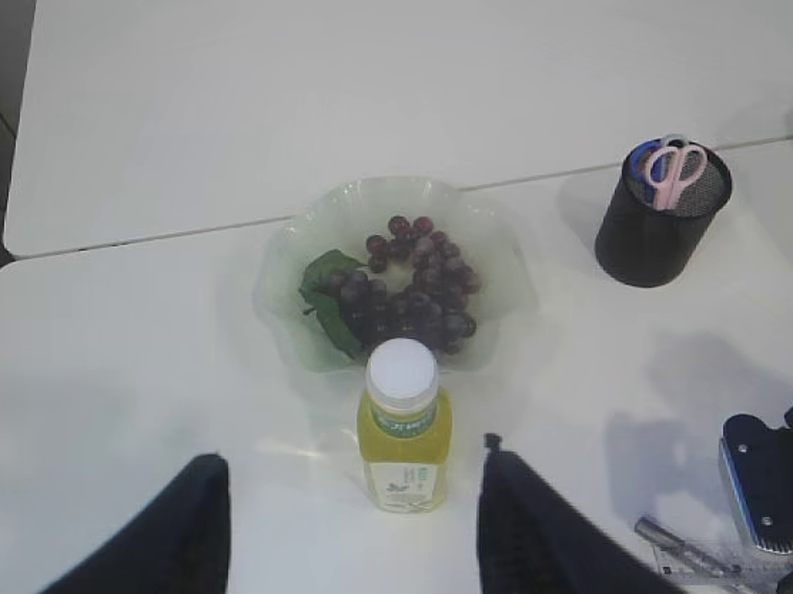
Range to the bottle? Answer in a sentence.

The bottle lies at roughly 0.394 metres from the camera.

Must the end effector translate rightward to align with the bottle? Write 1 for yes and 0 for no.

1

